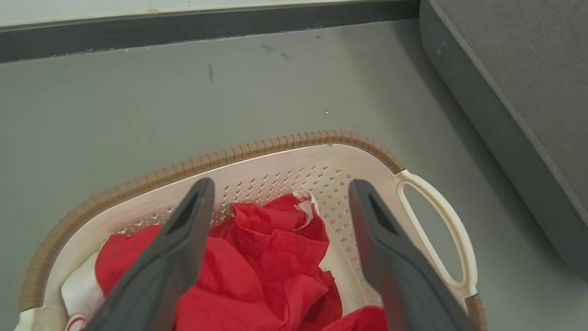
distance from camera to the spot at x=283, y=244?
0.314 m
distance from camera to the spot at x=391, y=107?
0.561 m
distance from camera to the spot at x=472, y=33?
0.477 m
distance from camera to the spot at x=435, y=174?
0.523 m
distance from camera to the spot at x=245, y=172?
0.292 m
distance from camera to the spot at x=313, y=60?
0.557 m
